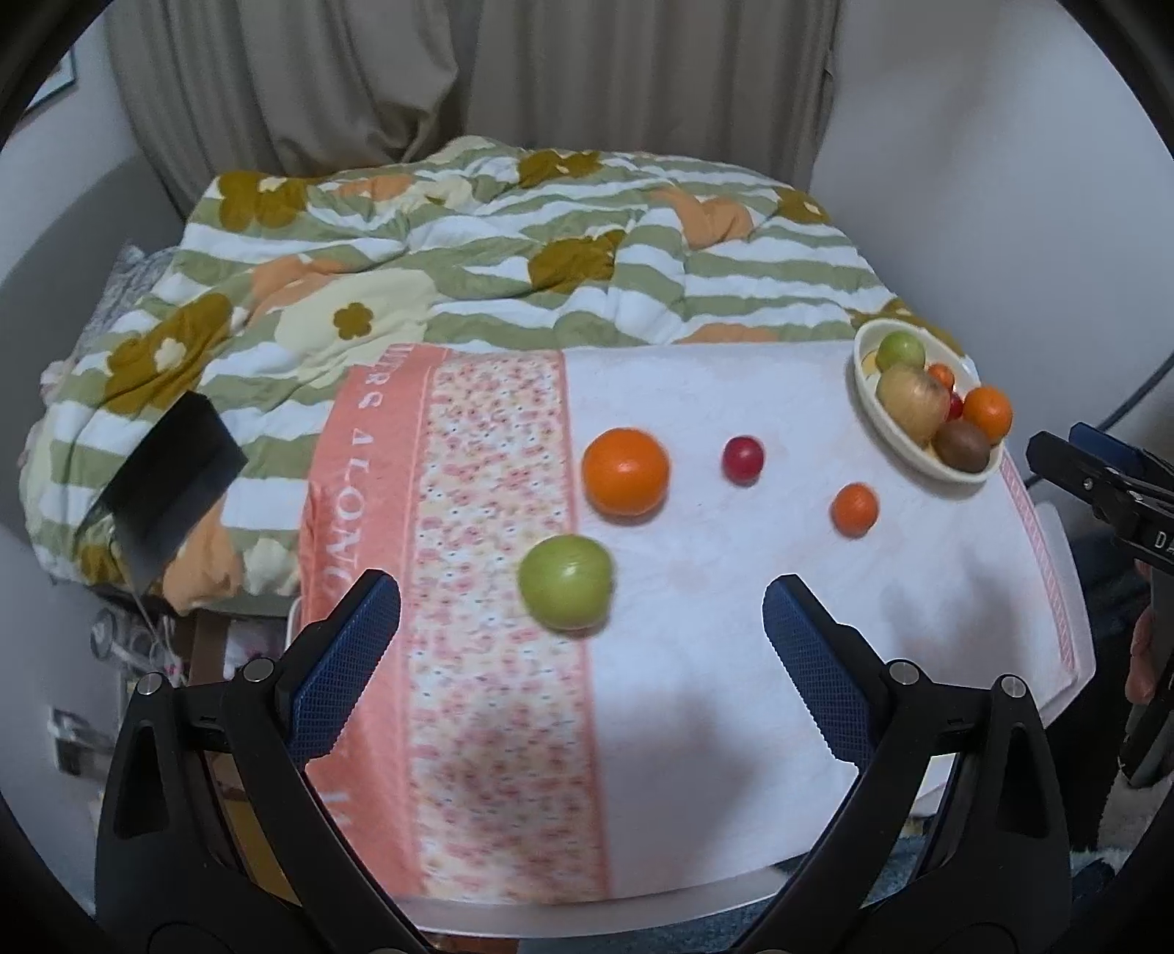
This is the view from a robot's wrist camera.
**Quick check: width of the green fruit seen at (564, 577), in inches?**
2.0 in.

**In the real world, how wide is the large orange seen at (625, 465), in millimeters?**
55 mm.

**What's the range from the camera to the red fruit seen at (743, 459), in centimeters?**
30.4 cm.

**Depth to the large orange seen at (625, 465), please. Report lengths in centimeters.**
27.5 cm.

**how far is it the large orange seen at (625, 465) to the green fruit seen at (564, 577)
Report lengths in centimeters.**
8.1 cm.

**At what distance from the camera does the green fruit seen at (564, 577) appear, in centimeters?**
23.0 cm.

